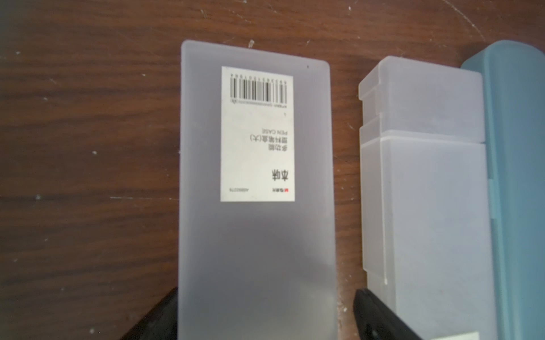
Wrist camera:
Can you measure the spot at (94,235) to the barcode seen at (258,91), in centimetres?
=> 10.0cm
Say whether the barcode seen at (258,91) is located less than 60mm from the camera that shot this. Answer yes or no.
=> no
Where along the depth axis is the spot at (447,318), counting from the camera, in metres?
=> 0.108m
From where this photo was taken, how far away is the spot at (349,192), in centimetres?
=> 12.3cm
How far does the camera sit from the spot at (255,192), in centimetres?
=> 8.0cm
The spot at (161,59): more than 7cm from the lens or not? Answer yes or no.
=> yes
